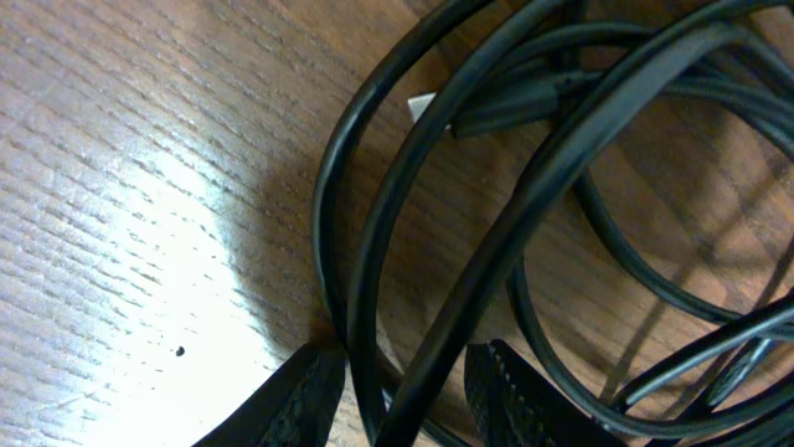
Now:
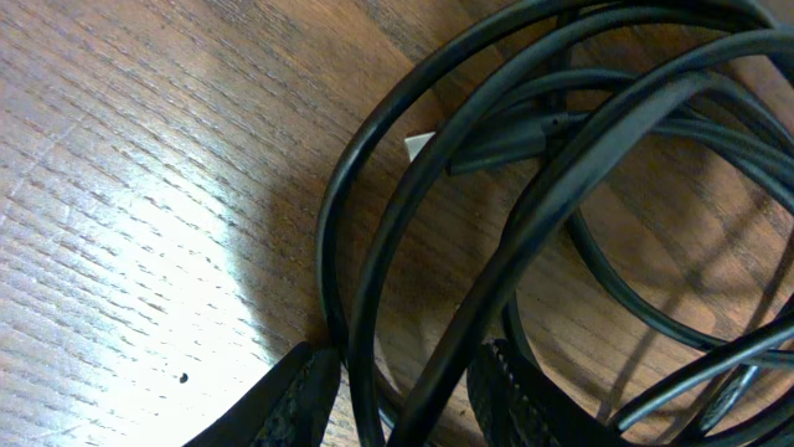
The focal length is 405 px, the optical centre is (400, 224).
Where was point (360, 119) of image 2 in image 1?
[361, 78]
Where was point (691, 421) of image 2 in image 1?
[698, 397]
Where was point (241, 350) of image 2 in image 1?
[238, 323]
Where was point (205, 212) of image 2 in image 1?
[198, 177]
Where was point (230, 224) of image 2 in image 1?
[224, 189]
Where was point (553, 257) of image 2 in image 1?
[562, 227]
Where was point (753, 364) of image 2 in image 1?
[766, 337]
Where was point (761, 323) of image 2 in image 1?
[773, 297]
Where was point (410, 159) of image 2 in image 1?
[413, 121]
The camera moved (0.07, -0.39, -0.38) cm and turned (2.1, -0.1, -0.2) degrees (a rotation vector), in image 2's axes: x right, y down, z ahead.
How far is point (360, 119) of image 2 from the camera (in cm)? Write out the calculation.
Match in image 1: (361, 78)
Lens distortion: small
With the camera's turn undone = (361, 78) rotated by (-2.1, 0.1, 0.2) degrees = (363, 94)
Shift in y = 94 - 119 = -25 px
Pixels from centre = 94 - 224 = -130 px
Depth = (focal length · move down - pixels from centre · move ahead) / shift = (405 · (-0.39) - (-130) · (-0.38)) / (-25) = (-157.95 - 49.4) / (-25) = -207.35 / (-25) = 8.3 cm
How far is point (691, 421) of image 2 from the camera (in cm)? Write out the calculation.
Match in image 1: (698, 397)
Lens distortion: small
With the camera's turn undone = (698, 397) rotated by (-2.1, 0.1, 0.2) degrees = (703, 416)
Shift in x = 703 - 691 = 12 px
Pixels from centre = 703 - 400 = 303 px
Depth = (focal length · move right - pixels from centre · move ahead) / shift = (405 · 0.07 - 303 · (-0.38)) / 12 = (28.35 - (-115.14)) / 12 = 143.49 / 12 = 12.0 cm
